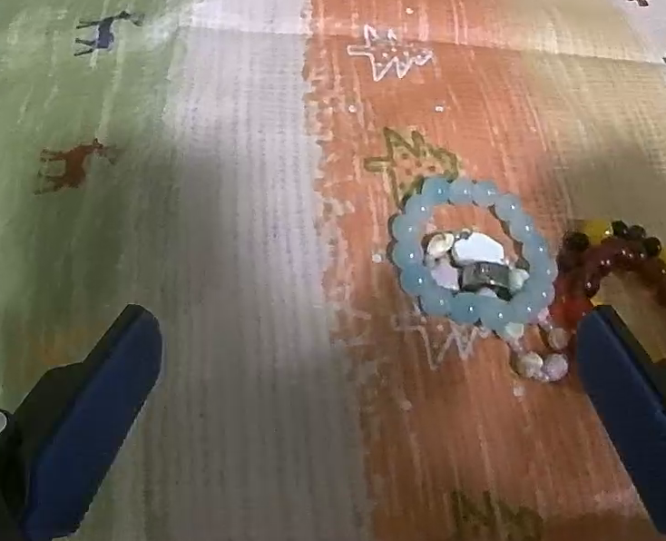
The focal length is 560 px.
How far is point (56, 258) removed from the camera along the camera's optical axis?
19.1cm

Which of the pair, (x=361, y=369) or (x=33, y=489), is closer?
(x=33, y=489)

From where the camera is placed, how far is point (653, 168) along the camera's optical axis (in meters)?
0.247

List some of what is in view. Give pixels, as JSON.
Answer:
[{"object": "pale blue bead bracelet", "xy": [472, 250]}]

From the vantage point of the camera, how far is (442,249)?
214 mm

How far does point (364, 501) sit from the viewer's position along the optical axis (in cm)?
17.0

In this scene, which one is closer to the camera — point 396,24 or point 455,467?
point 455,467

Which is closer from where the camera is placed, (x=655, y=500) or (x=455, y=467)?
(x=655, y=500)

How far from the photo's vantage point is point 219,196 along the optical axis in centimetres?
21.2

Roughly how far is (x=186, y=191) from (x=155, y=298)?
0.150 ft

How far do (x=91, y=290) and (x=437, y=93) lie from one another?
0.176 meters

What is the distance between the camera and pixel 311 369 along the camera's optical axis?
0.615 feet

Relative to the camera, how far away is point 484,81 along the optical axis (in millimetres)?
257

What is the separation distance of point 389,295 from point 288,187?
0.191ft

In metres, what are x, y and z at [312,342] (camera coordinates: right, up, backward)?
(-0.007, -0.025, -0.192)

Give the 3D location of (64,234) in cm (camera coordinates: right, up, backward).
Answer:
(-10.2, 1.0, -19.6)

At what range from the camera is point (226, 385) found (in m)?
0.181

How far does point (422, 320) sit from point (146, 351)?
0.115 metres
